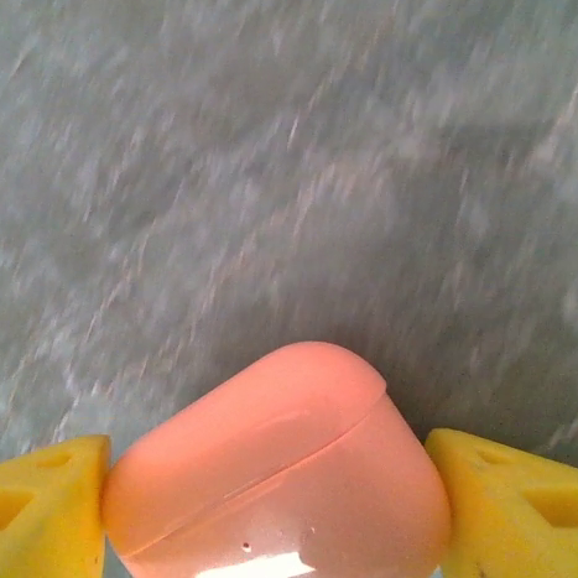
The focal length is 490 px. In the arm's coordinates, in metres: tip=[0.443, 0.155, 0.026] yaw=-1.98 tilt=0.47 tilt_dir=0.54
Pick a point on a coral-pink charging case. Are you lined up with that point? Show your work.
Coral-pink charging case: at (290, 473)
Spot straight below the gripper: (274, 458)
Error right in the image ≈ 0.009 m
Error up in the image ≈ 0.008 m, after correcting for the viewing angle (in raw pixels, the point is below the landing spot)
Image right, in the arm's axes = (cos(yaw), sin(yaw)) = (cos(-1.98), sin(-1.98)) = (-0.398, -0.917)
Image up, in the arm's axes = (-sin(yaw), cos(yaw)) = (0.917, -0.398)
Move = error right × image right + error up × image up = 0.009 × (-0.398, -0.917) + 0.008 × (0.917, -0.398) = (0.004, -0.011) m
Goal = tip + move = (0.443, 0.155) + (0.004, -0.011) = (0.447, 0.144) m
Distance to move = √(0.004² + (-0.011)²) = 0.012 m
Lined up (within 0.02 m)? 0.012 < 0.02, so yes
